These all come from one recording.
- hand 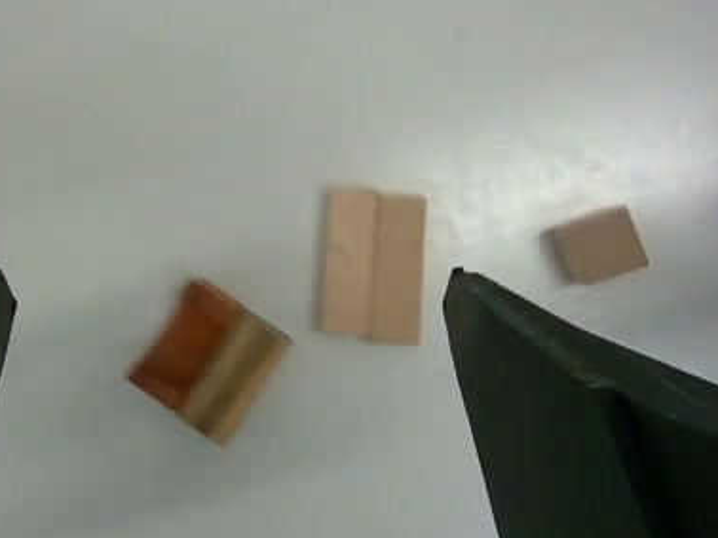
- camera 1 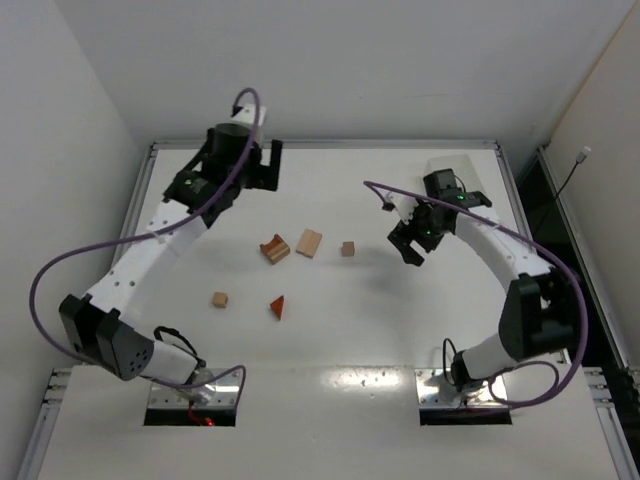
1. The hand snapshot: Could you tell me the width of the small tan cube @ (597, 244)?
4.1 cm.
